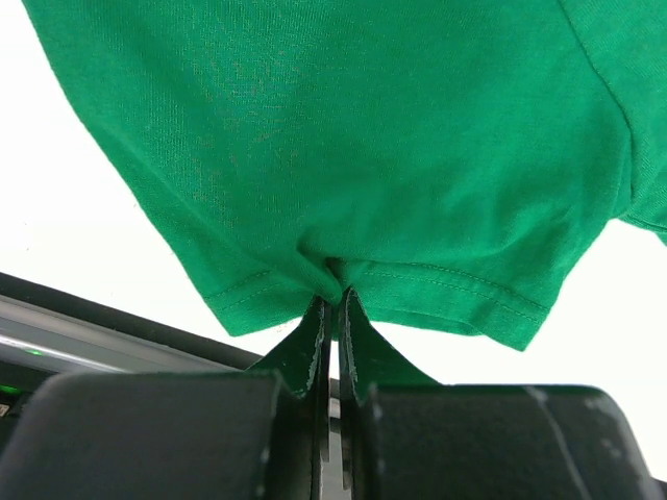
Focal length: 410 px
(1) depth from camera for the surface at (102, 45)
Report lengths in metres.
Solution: 0.102 m
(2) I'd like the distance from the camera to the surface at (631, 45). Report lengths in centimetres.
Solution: 11.7 cm
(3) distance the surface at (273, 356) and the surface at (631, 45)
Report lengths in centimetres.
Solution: 13.2 cm
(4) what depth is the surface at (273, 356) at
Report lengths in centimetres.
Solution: 9.0 cm
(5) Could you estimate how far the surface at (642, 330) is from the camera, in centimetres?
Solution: 19.5 cm
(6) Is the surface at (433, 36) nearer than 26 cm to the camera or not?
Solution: Yes
